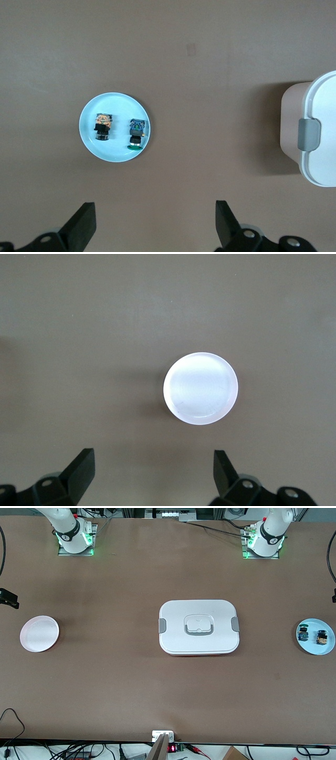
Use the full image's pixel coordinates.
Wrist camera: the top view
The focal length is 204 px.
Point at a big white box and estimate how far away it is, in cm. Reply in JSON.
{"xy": [317, 121], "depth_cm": 38.8}
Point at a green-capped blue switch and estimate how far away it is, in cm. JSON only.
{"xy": [137, 134], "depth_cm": 51.4}
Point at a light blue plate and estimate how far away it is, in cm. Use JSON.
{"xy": [116, 154], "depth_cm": 55.2}
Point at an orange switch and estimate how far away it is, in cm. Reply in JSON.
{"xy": [102, 126], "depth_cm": 50.9}
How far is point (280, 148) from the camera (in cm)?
55.3
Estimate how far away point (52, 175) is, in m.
0.57
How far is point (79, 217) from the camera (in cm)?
12.7
